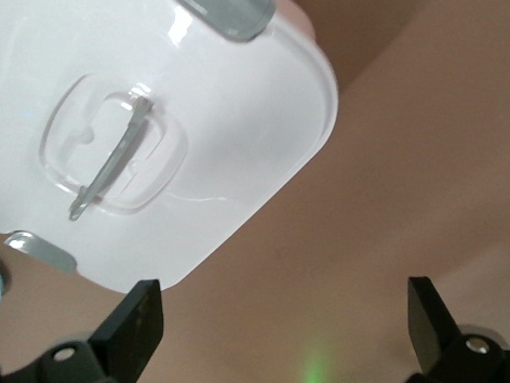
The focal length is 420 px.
box visible? Write 1 for yes and 0 for no.
1
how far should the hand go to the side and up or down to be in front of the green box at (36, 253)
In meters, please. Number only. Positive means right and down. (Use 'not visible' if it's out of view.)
not visible
